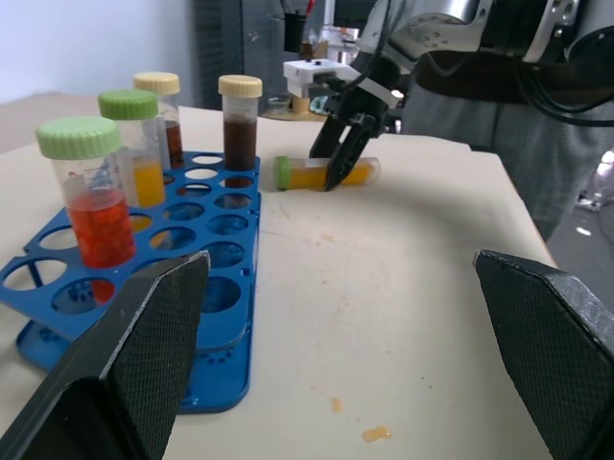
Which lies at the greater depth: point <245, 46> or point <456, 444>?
point <245, 46>
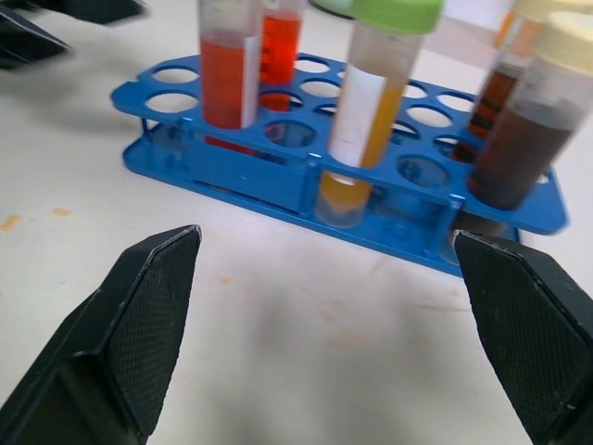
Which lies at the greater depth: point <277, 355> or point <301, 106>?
point <301, 106>
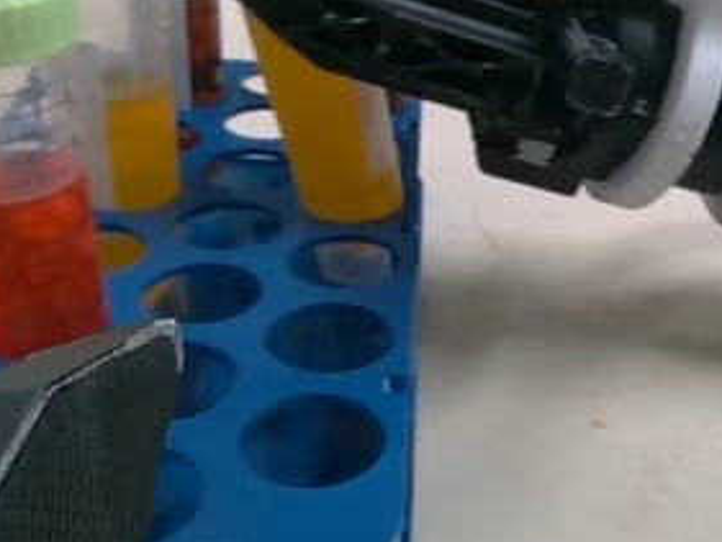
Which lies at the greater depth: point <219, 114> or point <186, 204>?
point <219, 114>
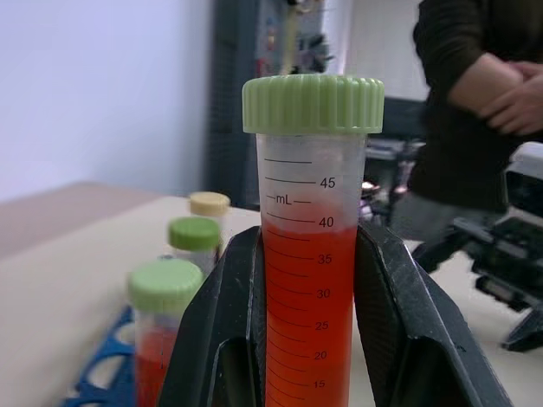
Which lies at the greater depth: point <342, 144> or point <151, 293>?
point <151, 293>
